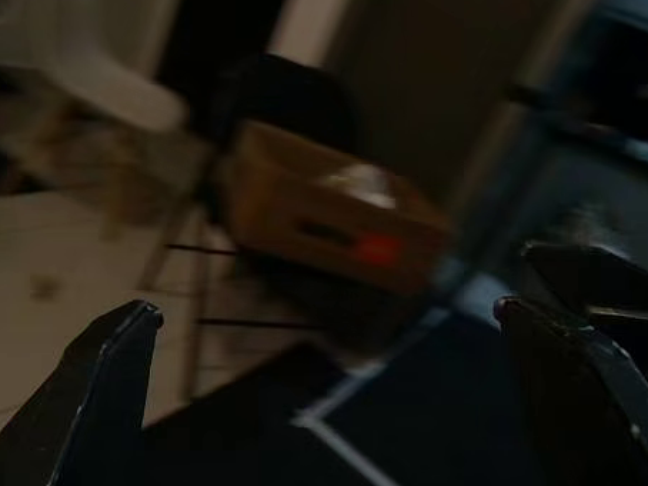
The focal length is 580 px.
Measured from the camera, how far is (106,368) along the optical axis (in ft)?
0.27

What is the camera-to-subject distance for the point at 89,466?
2.85 inches

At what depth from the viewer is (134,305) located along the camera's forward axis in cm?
9.8

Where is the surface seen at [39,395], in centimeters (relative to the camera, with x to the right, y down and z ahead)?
(-3.9, 2.1, 7.7)

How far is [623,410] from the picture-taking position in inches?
2.98

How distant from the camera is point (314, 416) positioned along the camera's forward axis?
4.161 feet

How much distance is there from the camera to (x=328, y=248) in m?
1.13

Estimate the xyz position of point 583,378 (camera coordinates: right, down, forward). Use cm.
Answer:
(3.6, 1.9, 8.3)

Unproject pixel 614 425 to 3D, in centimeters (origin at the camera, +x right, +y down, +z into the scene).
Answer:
(3.7, 2.3, 7.6)

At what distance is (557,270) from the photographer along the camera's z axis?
0.21 meters

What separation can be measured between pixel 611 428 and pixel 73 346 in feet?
0.26

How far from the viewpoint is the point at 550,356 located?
0.299ft

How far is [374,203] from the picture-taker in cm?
118.6
